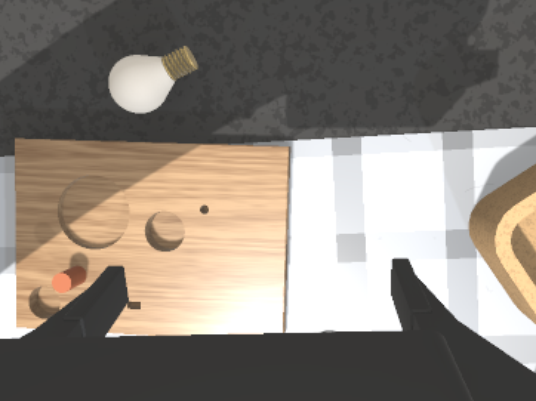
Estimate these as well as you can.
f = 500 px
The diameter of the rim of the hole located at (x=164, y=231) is 2 cm.
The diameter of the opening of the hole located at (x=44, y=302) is 2 cm.
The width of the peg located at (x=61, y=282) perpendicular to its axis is 1 cm.
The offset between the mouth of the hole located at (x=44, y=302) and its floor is 1 cm.
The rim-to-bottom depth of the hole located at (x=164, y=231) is 1 cm.
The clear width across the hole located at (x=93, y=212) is 4 cm.
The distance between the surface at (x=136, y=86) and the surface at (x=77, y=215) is 8 cm.
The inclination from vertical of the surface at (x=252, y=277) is 90°.
